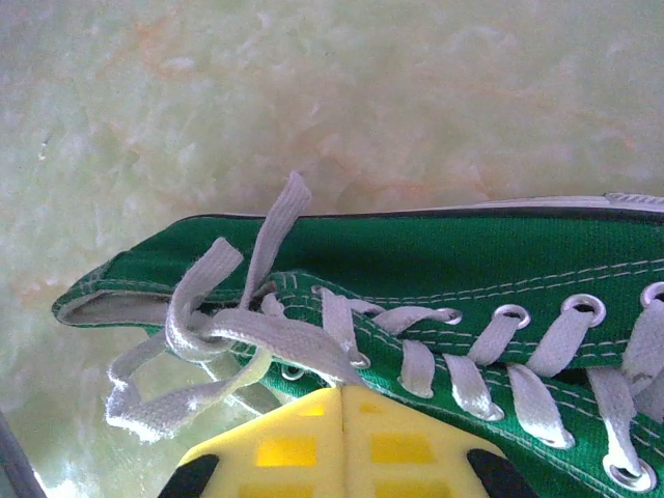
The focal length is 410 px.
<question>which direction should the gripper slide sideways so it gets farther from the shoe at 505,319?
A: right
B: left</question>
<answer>B</answer>
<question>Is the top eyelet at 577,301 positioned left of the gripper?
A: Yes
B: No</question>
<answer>B</answer>
